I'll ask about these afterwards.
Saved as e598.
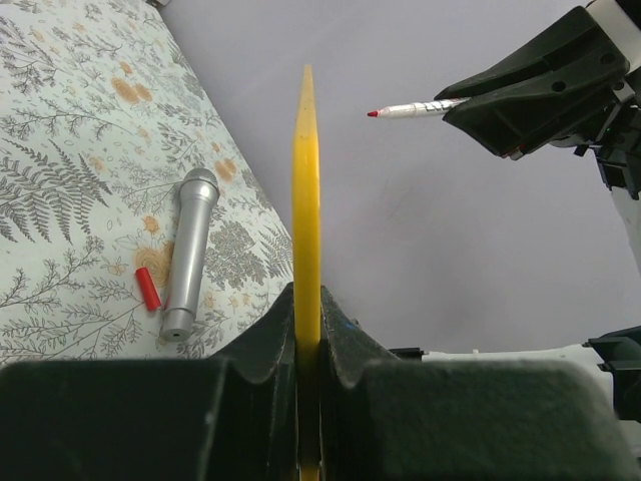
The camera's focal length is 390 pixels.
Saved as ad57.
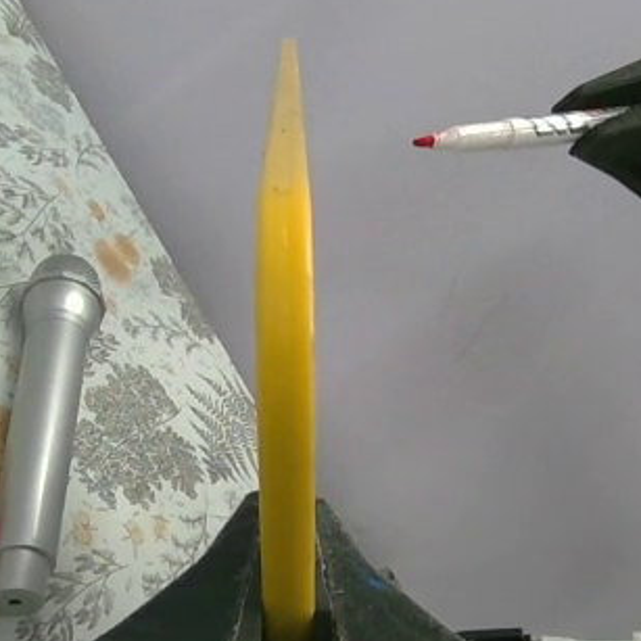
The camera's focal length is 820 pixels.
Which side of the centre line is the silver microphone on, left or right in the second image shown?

left

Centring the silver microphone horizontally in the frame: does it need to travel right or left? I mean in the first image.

right

